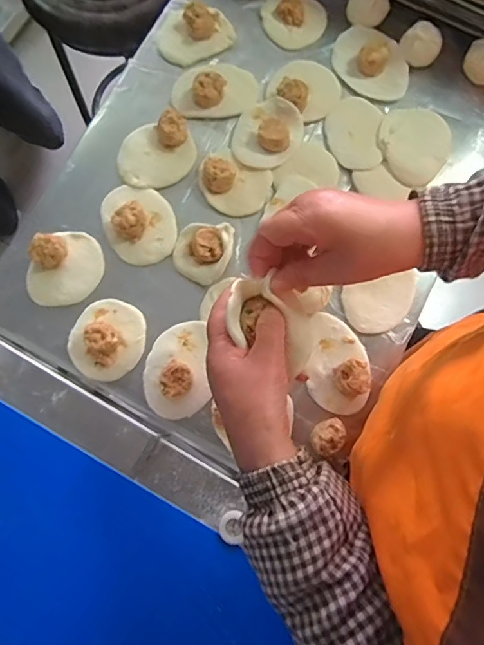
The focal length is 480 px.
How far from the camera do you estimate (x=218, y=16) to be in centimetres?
65.7

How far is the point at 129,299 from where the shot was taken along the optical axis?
0.587 metres

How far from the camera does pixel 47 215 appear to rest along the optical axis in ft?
1.980

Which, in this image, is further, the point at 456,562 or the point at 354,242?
the point at 354,242

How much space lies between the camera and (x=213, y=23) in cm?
65.2

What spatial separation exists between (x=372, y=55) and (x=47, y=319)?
535mm

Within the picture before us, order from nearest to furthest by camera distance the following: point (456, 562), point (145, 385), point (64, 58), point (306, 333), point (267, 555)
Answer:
point (456, 562)
point (267, 555)
point (306, 333)
point (145, 385)
point (64, 58)

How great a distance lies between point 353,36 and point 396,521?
2.078ft

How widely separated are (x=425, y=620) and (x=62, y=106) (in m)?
1.509

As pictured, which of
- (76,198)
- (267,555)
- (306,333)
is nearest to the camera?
(267,555)

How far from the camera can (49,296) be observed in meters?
0.582

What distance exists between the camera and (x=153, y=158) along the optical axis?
2.032ft

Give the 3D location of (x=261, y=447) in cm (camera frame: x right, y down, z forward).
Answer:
(1.3, 8.4, 32.5)

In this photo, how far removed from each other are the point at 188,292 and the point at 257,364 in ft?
0.866

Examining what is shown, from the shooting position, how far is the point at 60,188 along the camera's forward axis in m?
0.612

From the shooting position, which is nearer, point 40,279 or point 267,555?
point 267,555

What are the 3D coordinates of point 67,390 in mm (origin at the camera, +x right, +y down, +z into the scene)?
(-192, 75, 532)

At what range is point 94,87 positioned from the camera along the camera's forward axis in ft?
4.270

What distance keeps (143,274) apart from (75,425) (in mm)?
194

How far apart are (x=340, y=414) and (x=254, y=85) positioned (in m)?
0.441

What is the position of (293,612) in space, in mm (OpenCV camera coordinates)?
(34, 188, 313)

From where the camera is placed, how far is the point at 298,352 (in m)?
0.374
